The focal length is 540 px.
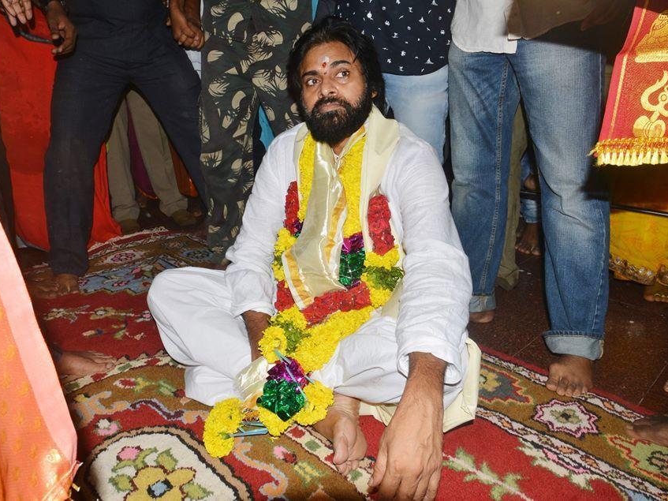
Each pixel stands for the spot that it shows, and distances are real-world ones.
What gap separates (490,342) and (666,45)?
1376mm

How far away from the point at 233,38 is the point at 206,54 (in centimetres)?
18

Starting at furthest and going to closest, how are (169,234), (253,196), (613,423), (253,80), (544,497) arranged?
(169,234)
(253,80)
(253,196)
(613,423)
(544,497)

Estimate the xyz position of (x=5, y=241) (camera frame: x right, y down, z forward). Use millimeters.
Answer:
(-529, -14, 879)

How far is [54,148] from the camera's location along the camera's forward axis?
8.90ft

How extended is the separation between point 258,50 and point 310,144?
0.82 metres

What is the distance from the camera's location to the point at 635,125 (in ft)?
3.58

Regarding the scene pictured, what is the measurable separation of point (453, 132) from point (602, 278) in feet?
2.44

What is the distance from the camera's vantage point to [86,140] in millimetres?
2748

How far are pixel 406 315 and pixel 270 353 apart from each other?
44cm

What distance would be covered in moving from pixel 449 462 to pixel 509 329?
914 millimetres

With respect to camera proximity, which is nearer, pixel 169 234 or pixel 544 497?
pixel 544 497

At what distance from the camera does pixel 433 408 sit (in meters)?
1.19

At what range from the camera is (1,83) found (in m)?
2.91

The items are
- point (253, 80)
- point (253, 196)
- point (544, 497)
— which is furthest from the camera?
point (253, 80)

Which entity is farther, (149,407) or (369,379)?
(149,407)

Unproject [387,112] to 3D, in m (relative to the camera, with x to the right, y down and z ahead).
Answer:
(0.23, -0.58, 2.28)

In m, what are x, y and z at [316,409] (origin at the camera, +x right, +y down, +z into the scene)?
(-0.05, 0.44, 1.50)

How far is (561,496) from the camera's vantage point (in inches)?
54.6

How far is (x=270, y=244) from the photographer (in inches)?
77.0

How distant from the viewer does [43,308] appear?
2.54 m

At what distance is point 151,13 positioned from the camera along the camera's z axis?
8.95ft

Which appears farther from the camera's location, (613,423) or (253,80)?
(253,80)
